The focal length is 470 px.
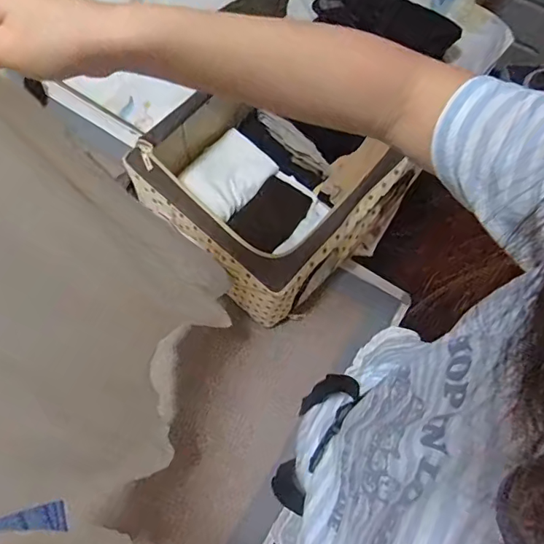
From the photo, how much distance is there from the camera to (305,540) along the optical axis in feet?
1.463

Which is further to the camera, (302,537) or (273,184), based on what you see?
(273,184)

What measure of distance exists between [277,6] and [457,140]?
1.311 m

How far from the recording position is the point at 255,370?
40.85 inches

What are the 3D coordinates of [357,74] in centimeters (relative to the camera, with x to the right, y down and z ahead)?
(6.0, -13.9, 33.0)

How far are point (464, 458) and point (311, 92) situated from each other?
0.856ft

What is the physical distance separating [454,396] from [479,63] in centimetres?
132.1

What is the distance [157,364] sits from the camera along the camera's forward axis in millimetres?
979

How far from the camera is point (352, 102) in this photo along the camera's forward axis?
339 mm

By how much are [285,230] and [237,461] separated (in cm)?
51.5

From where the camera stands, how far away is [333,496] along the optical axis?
447mm

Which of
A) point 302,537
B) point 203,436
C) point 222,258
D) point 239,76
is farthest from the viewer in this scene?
point 203,436

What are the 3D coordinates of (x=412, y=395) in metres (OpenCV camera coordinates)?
(0.115, 0.102, 0.386)

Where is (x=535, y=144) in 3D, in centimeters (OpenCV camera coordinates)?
(16.0, -7.8, 28.6)

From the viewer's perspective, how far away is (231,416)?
1.011 meters

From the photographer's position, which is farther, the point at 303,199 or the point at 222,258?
the point at 303,199

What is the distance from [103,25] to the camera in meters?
0.272

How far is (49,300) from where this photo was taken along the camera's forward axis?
1.594ft

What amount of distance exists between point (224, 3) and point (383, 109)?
1.288 metres

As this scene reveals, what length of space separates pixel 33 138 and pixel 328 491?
1.363 feet

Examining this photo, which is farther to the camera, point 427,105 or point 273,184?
point 273,184

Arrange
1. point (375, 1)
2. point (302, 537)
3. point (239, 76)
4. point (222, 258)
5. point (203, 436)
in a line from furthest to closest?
point (375, 1)
point (203, 436)
point (222, 258)
point (302, 537)
point (239, 76)

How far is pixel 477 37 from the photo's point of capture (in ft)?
4.307
